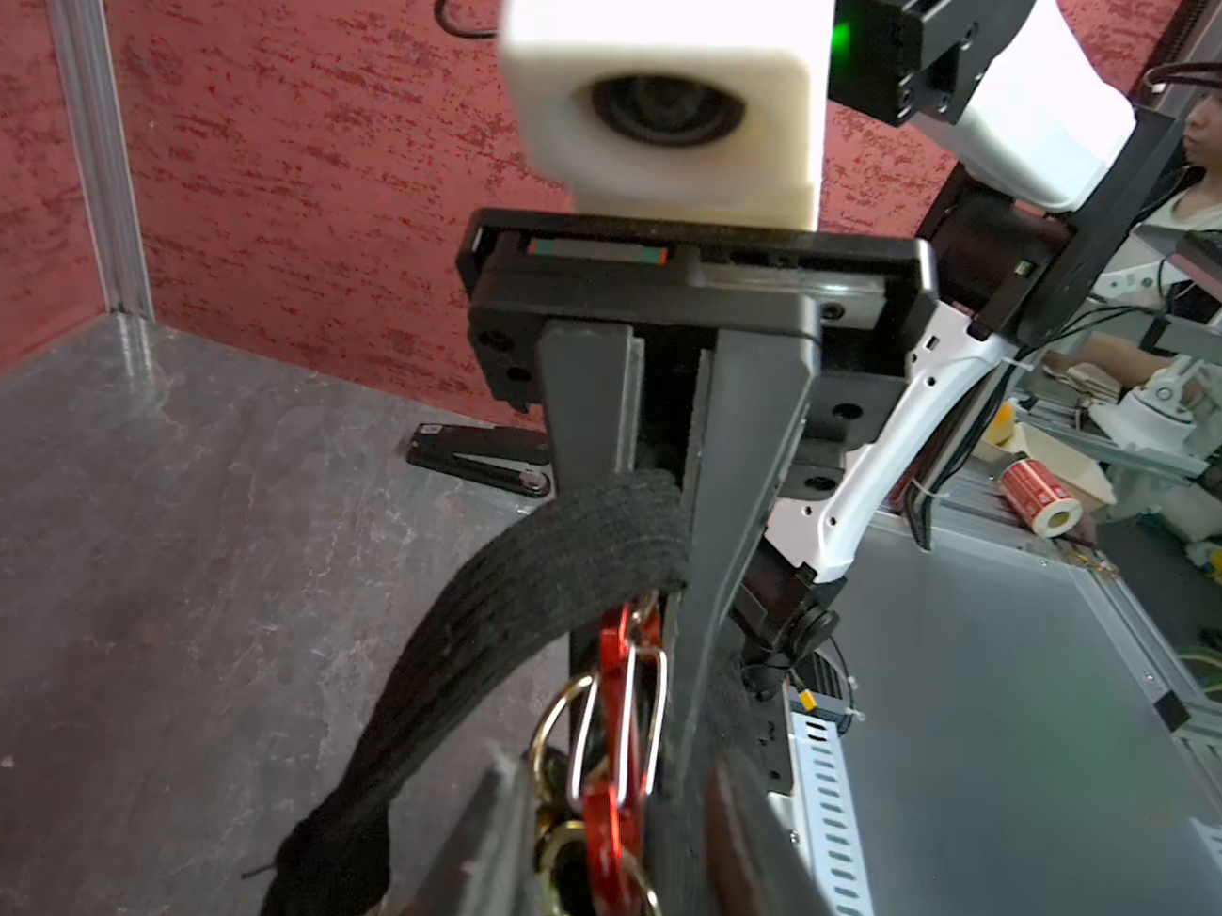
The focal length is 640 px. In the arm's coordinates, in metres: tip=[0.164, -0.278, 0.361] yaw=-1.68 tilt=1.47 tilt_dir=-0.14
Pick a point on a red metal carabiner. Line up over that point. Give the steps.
Red metal carabiner: at (611, 667)
Spot straight below the gripper: below the picture
Offset right in the picture ≈ -0.002 m
Offset up in the picture ≈ 0.016 m
Picture right, in the arm's axes = (cos(yaw), sin(yaw)) = (cos(-1.68), sin(-1.68)) = (-0.109, -0.994)
Picture up, in the arm's axes = (-sin(yaw), cos(yaw)) = (0.994, -0.109)
Move = offset right × picture right + offset up × picture up = -0.002 × (-0.109, -0.994) + 0.016 × (0.994, -0.109) = (0.016, 0.000) m
Goal = tip + move = (0.164, -0.278) + (0.016, 0.000) = (0.180, -0.278) m
Length of the move = √(0.016² + 0.000²) = 0.016 m
Lined up before moving (within 0.02 m)? 0.016 < 0.02, so yes
